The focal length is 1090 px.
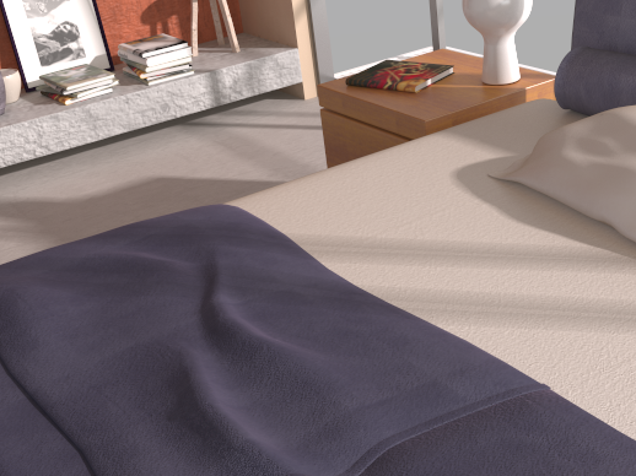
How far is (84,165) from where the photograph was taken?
5.12m

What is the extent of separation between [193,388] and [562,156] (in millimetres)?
1169

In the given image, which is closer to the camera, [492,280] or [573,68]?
[492,280]

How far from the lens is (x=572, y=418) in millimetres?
1774

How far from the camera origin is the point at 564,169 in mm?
2579

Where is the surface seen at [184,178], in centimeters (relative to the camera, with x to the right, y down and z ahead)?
(-58, -26, 479)

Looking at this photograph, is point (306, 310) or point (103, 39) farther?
point (103, 39)

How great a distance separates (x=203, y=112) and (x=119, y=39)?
556 millimetres

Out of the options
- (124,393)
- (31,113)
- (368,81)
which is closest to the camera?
(124,393)

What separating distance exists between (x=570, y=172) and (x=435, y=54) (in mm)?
1546

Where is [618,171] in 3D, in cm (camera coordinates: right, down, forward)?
(68, -15, 246)

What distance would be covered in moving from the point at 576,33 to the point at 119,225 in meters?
1.99

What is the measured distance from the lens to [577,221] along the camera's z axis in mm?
2510

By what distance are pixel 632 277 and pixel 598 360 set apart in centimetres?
34

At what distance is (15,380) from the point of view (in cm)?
213

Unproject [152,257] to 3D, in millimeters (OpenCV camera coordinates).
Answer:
(-381, 45, 2535)

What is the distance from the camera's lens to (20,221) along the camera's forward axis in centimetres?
455

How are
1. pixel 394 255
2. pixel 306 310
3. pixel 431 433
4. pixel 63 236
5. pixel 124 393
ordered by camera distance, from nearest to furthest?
pixel 431 433, pixel 124 393, pixel 306 310, pixel 394 255, pixel 63 236

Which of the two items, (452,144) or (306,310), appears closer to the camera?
(306,310)

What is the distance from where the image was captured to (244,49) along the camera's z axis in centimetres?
565

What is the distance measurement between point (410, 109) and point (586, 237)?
3.72ft

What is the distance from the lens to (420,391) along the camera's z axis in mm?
1888

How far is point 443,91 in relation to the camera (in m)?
3.58
